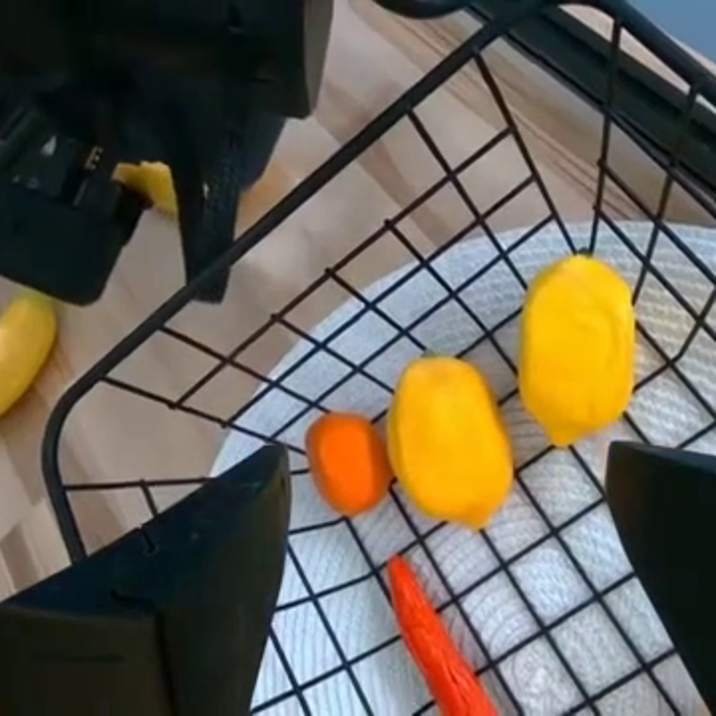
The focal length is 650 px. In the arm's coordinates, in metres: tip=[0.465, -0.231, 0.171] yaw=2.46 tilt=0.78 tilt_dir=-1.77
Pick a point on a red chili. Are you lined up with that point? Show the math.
Red chili: pixel (452, 683)
Where the gripper would land if it went straight down: (595, 524)
Error right in the picture: about -0.057 m
Error up in the picture: about -0.059 m
Picture right, in the arm's axes = (cos(yaw), sin(yaw)) = (cos(2.46), sin(2.46)) = (-0.777, 0.630)
Picture up, in the arm's axes = (-sin(yaw), cos(yaw)) = (-0.630, -0.777)
Move = error right * picture right + error up * picture up = -0.057 * (-0.777, 0.630) + (-0.059) * (-0.630, -0.777) = (0.081, 0.010) m
Goal = tip + move = (0.465, -0.231) + (0.081, 0.010) = (0.546, -0.221) m
Distance to move = sqrt(0.081^2 + 0.010^2) = 0.082 m
Lined up (within 0.02 m)? 0.082 >= 0.02, so no
